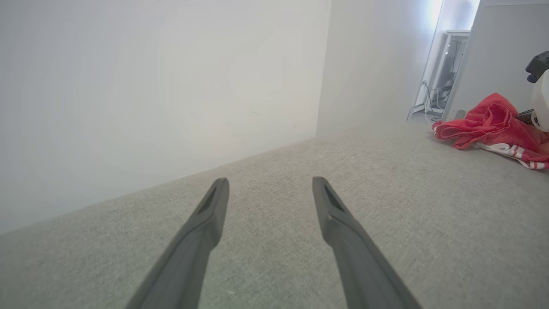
**What's the depth to the point at (447, 35)? Report lengths in m. Round it.**
Around 1.20m.

**How far back from the lens is the point at (181, 51)? Report lengths in m. Round it.**
Around 0.38m.

**Find the depth of the point at (140, 131). Report lengths in m. Round it.**
Around 0.38m.

**Which is closest to the camera between the point at (154, 125) and the point at (237, 180)?**
The point at (237, 180).

**What's the depth to the point at (432, 156)? Report lengths in m. Round it.**
Around 0.31m.

**What's the camera's distance to the point at (188, 36)? Report lengths in m. Round it.**
Around 0.38m.

**Say how far the point at (237, 180) is from the point at (188, 36). Report lengths in m. Round it.**
Around 0.29m.

